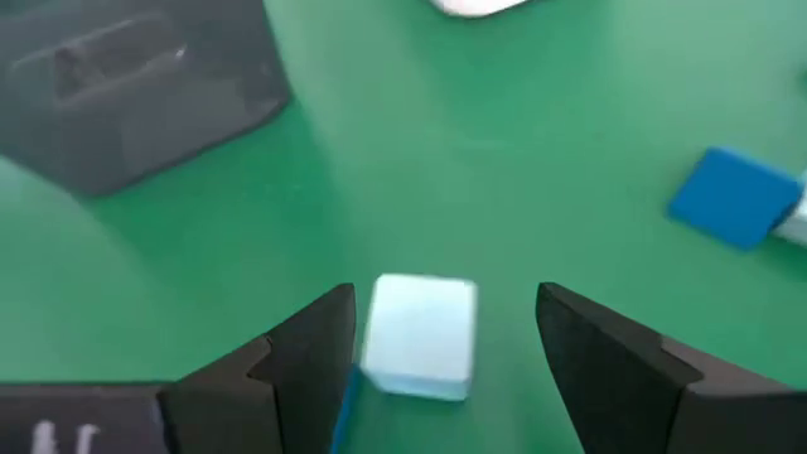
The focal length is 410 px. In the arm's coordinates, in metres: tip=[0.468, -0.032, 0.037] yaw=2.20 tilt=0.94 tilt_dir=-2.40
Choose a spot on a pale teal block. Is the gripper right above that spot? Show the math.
Pale teal block: pixel (420, 334)
Where the gripper would land: (445, 309)
Gap right in the picture: about -0.007 m
Gap up in the picture: about -0.007 m
Picture right, in the arm's axes = (cos(yaw), sin(yaw)) = (cos(2.20), sin(2.20)) = (-0.589, 0.808)
Picture up, in the arm's axes = (-sin(yaw), cos(yaw)) = (-0.808, -0.589)
Move = gap right * picture right + gap up * picture up = -0.007 * (-0.589, 0.808) + (-0.007) * (-0.808, -0.589) = (0.010, -0.002) m
New position = tip + move = (0.468, -0.032) + (0.010, -0.002) = (0.478, -0.034) m
Length of the move = sqrt(0.010^2 + (-0.002)^2) = 0.010 m
Lined up (within 0.02 m)? 0.010 < 0.02, so yes
